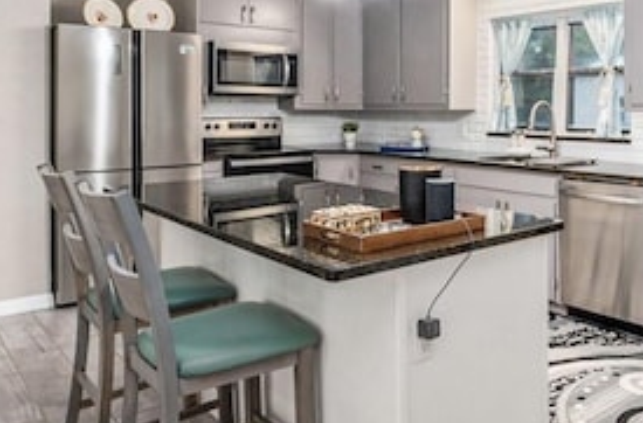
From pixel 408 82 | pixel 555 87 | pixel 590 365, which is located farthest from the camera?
pixel 408 82

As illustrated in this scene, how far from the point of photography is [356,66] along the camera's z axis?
6.07 m

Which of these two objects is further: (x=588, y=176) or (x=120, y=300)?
(x=588, y=176)

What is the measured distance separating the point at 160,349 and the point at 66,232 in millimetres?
893

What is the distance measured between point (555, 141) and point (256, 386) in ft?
9.43

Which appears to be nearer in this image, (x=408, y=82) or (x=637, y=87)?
(x=637, y=87)

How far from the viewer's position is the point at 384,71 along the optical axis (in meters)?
5.80

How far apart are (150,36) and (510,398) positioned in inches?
143

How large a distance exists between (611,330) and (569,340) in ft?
0.97

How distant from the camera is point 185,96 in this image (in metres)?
5.03

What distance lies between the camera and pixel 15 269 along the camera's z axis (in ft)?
16.0

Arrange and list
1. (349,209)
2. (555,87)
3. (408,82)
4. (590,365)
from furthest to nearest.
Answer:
(408,82) > (555,87) > (590,365) > (349,209)

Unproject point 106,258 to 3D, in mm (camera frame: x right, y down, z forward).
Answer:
(-622, 123, 2336)

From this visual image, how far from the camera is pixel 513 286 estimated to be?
2.14 m

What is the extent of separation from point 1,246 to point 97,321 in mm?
2473

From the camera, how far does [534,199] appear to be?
13.2 ft

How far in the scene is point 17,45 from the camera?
4.72 meters

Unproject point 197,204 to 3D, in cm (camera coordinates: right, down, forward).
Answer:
(-44, -4, 278)

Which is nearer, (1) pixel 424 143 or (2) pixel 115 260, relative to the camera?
(2) pixel 115 260

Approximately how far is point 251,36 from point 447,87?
1.63 m

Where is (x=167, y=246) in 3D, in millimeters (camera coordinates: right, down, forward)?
(-669, 138, 3467)

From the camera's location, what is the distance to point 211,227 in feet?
7.48

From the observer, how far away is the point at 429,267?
1.92m
